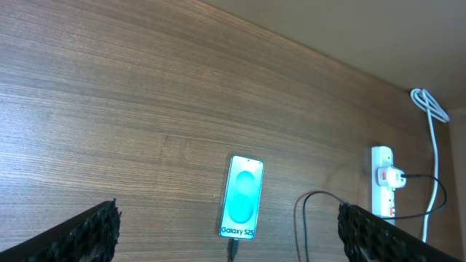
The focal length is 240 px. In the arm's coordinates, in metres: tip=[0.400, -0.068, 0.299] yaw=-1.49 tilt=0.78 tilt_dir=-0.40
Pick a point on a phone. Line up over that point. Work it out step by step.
Phone: at (238, 222)
Where the gripper would land: (149, 190)
Error right in the image ≈ 0.156 m
Error up in the image ≈ -0.056 m
Image right, in the arm's axes = (cos(yaw), sin(yaw)) = (cos(-1.49), sin(-1.49)) = (0.081, -0.997)
Image up, in the arm's axes = (-sin(yaw), cos(yaw)) = (0.997, 0.081)
Move = error right × image right + error up × image up = 0.156 × (0.081, -0.997) + (-0.056) × (0.997, 0.081) = (-0.043, -0.160) m
Target = tip + move = (0.400, -0.068) + (-0.043, -0.160) = (0.357, -0.228) m
Length of the move = √((-0.043)² + (-0.160)²) = 0.166 m
Lined up to begin with (within 0.02 m)? 0.166 ≥ 0.02, so no
